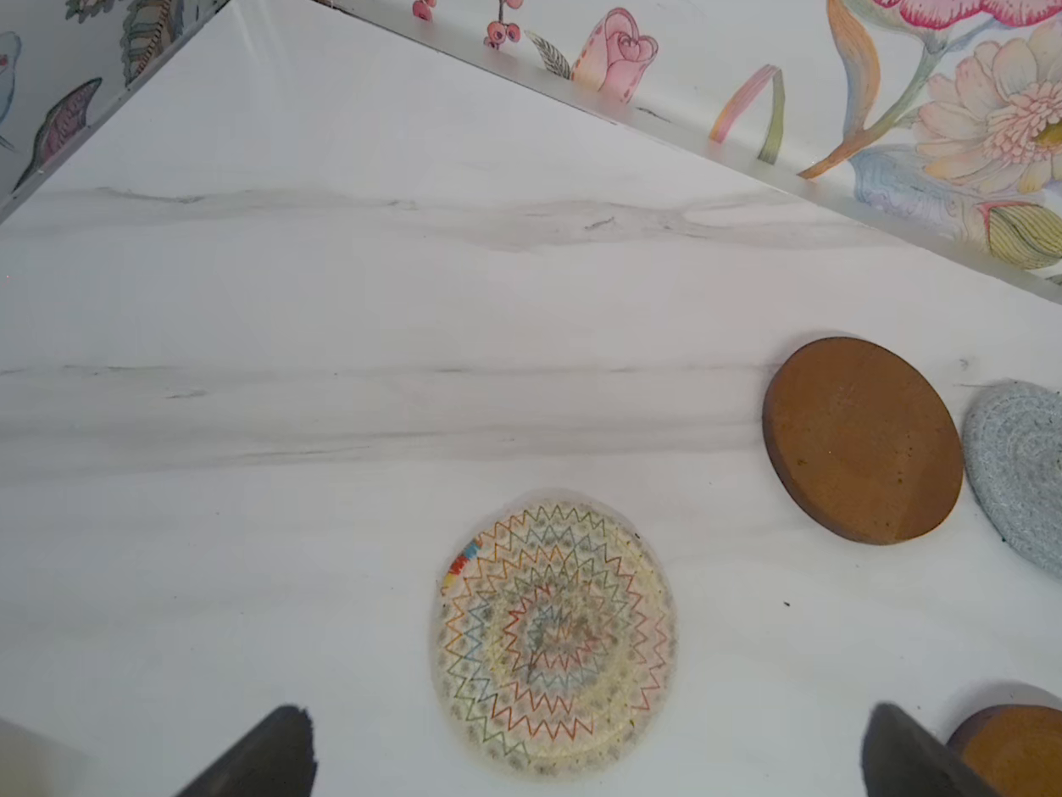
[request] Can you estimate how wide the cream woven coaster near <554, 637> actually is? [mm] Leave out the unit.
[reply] 103
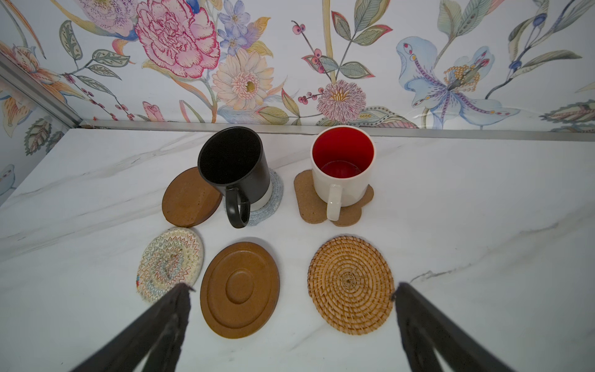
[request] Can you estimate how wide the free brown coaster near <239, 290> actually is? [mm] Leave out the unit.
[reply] 108
